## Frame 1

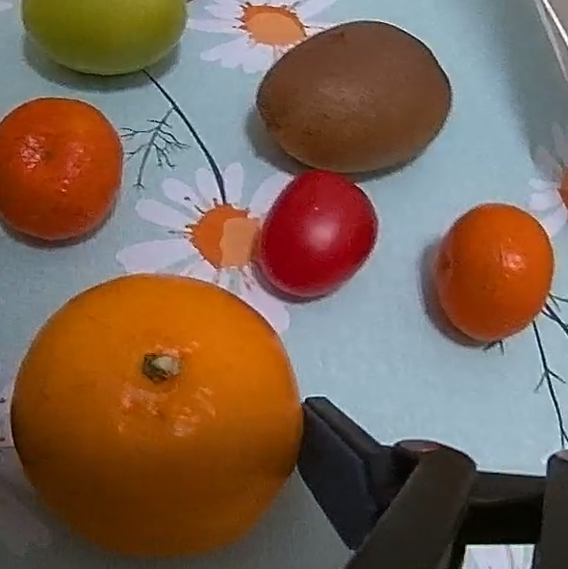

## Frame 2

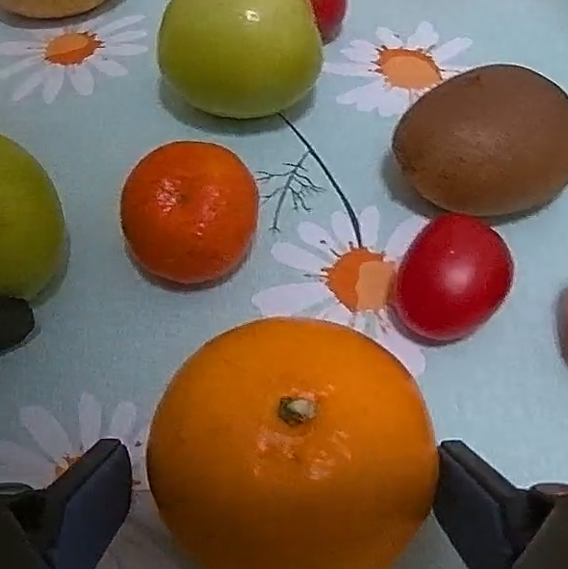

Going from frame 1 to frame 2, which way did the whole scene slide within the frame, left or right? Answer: Right
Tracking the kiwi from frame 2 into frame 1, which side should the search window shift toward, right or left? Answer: Left
